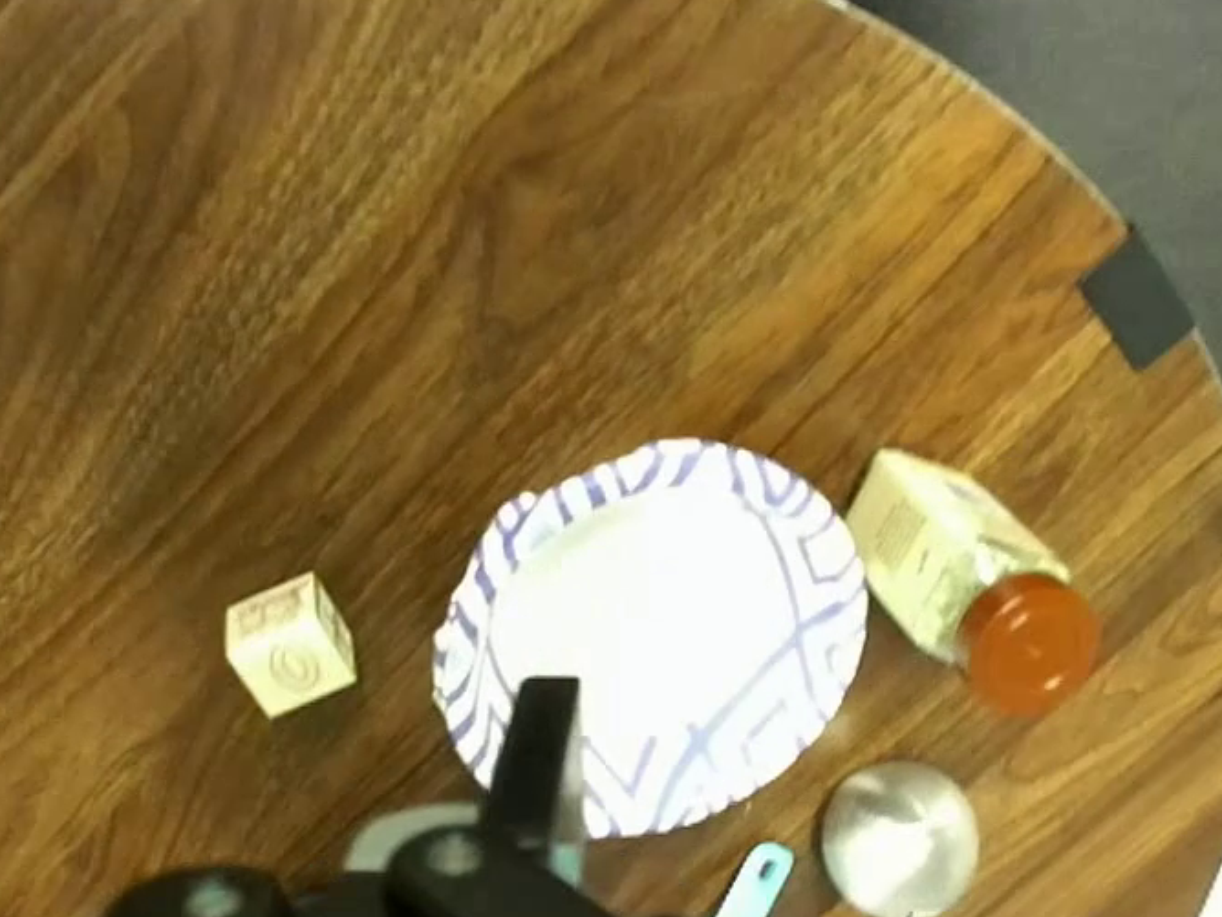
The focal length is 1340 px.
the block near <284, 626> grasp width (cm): 4
